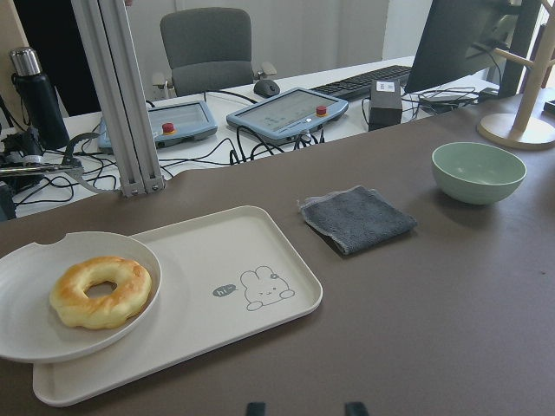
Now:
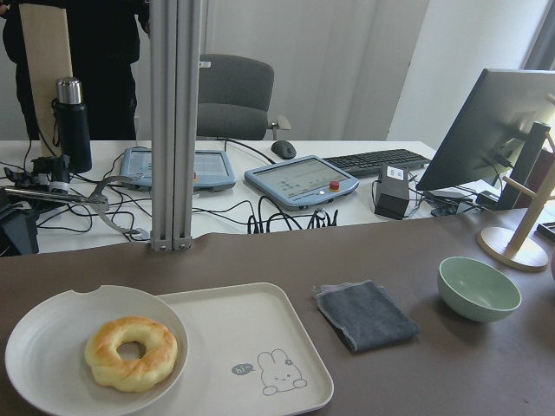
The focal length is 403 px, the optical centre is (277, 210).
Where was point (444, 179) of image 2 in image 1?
[434, 75]
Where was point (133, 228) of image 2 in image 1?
[115, 188]
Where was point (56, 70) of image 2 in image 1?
[8, 42]
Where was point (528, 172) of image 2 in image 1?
[528, 49]
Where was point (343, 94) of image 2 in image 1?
[328, 28]
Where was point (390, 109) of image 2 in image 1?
[379, 31]
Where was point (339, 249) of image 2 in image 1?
[325, 163]
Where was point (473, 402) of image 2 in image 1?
[482, 283]
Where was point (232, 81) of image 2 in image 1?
[207, 35]
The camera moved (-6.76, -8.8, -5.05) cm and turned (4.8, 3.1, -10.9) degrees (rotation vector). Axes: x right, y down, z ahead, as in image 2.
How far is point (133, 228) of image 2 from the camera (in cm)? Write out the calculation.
Same point in image 1: (115, 188)
Lens distortion: small
Without the rotation = (115, 188) rotated by (-4.8, -3.1, 10.9) degrees = (94, 189)
Disparity in x = 94 − 133 = -39 px
Pixels from centre = 94 − 277 = -183 px
Depth = (focal length × move right − pixels from centre × move ahead) ÷ disparity = (403 × (-6.76) − (-183) × (-5.05)) ÷ (-39) = (-2724.28 − 924.15) ÷ (-39) = -3648.43 ÷ (-39) = 93.5 cm
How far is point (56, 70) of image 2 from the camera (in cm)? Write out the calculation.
Same point in image 1: (8, 42)
Lens distortion: small
Without the rotation = (8, 42) rotated by (-4.8, -3.1, 10.9) degrees = (20, 26)
Disparity in y = 26 − 70 = -44 px
Pixels from centre = 26 − 210 = -184 px
Depth = (focal length × move down − pixels from centre × move ahead) ÷ disparity = (403 × (-8.8) − (-184) × (-5.05)) ÷ (-44) = (-3546.4 − 929.2) ÷ (-44) = -4475.6 ÷ (-44) = 101.7 cm
